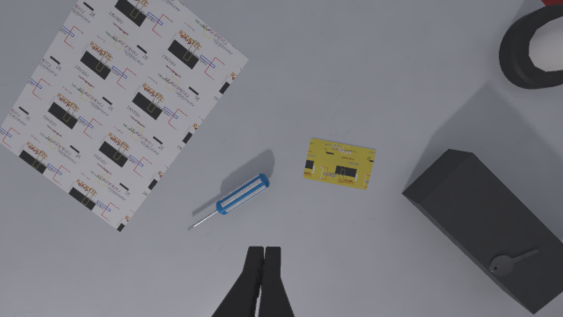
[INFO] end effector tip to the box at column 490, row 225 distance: 11.4 inches
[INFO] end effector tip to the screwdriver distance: 7.1 inches
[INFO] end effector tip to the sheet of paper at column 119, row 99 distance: 11.9 inches
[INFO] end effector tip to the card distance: 8.2 inches
